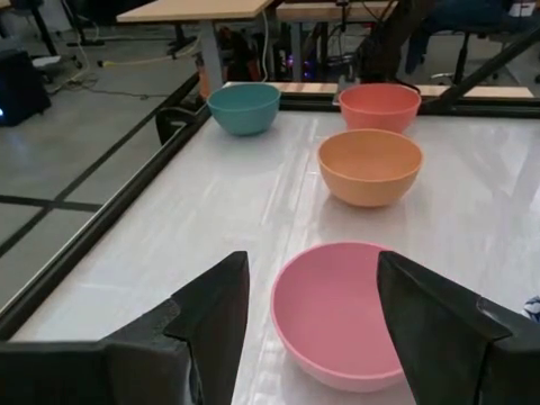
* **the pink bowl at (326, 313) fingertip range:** 26.4 cm
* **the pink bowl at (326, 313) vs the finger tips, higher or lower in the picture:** lower
